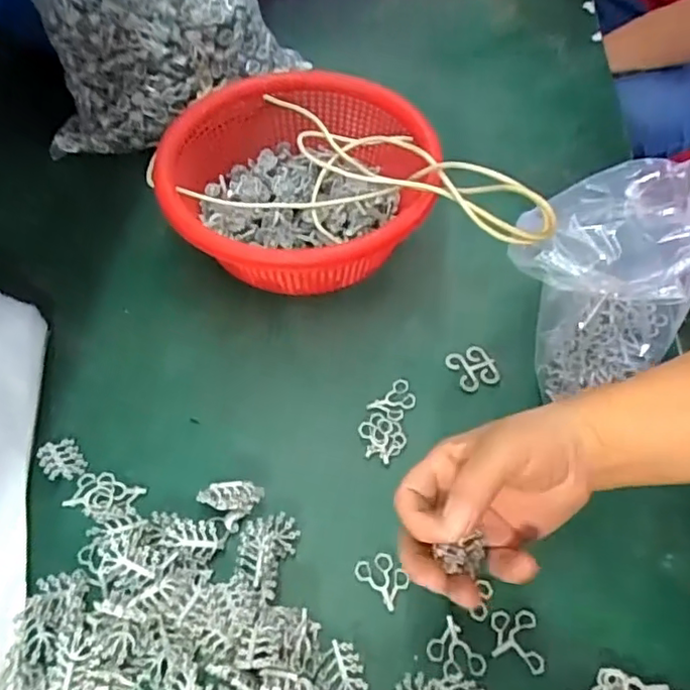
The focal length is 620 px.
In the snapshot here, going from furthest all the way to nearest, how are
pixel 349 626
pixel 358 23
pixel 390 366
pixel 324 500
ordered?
pixel 358 23
pixel 390 366
pixel 324 500
pixel 349 626

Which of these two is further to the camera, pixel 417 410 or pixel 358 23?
pixel 358 23

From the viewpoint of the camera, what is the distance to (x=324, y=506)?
429 millimetres

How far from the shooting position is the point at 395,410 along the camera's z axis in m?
0.469

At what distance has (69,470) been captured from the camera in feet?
1.445

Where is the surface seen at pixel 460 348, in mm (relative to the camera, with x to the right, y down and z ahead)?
(93, 3, 500)

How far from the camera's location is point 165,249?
610mm

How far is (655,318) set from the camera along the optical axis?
0.499m

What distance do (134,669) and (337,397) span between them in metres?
0.223

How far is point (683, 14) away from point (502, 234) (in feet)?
1.590

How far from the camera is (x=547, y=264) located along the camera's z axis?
1.334ft

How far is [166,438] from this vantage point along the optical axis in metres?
0.463

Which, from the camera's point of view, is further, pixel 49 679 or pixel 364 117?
pixel 364 117

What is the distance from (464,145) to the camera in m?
0.603

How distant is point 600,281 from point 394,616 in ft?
0.820

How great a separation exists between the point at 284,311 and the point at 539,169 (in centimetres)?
27.9

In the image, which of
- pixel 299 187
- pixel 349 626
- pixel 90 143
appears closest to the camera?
pixel 349 626

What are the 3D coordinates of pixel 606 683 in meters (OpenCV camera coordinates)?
(0.152, 0.197, 0.363)

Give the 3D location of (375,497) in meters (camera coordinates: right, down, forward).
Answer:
(0.021, 0.105, 0.430)

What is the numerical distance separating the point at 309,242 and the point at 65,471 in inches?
10.19

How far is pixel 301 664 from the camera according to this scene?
0.366 m

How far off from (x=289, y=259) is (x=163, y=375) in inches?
5.73
